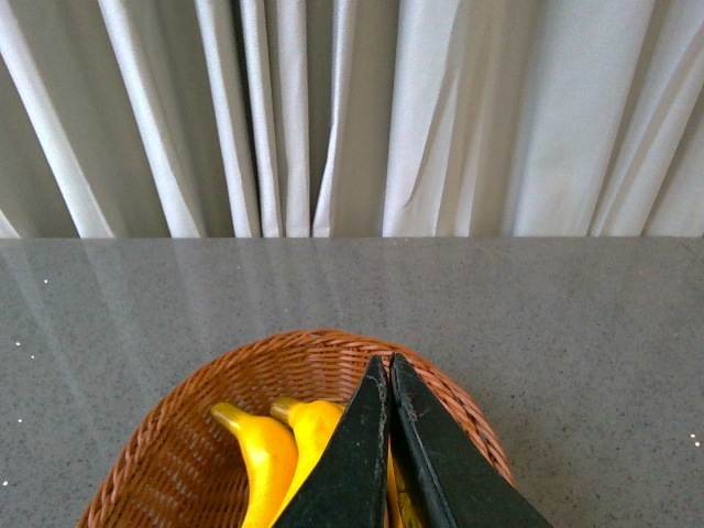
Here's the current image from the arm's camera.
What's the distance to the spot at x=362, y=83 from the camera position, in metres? 0.49 m
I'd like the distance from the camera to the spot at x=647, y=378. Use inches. 15 in
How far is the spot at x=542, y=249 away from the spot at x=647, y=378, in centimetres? 22 cm
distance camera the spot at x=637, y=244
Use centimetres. 58 cm
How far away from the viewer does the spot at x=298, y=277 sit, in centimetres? 53 cm
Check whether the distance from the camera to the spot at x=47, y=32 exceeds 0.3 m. Yes
